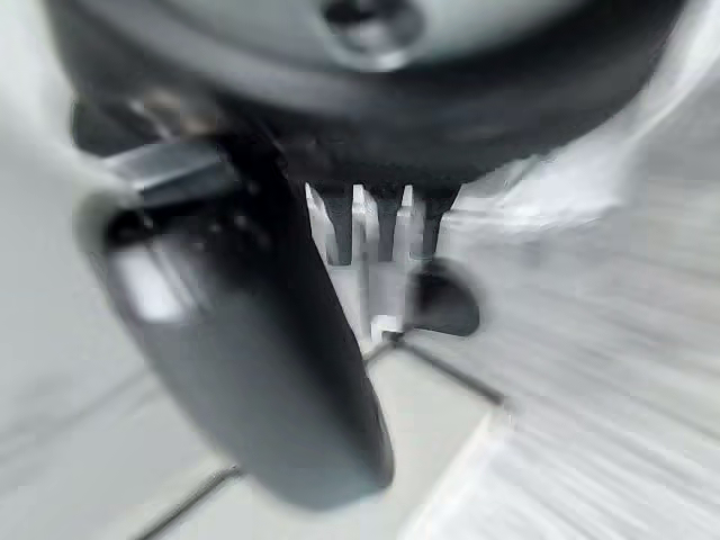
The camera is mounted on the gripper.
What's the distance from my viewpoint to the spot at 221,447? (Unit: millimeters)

75 millimeters

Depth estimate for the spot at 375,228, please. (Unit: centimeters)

9.9 centimeters

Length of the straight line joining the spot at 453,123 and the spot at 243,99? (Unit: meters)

0.040 meters

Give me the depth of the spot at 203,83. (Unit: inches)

2.4 inches

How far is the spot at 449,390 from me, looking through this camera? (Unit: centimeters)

104.8 centimeters

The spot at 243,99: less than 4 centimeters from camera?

no

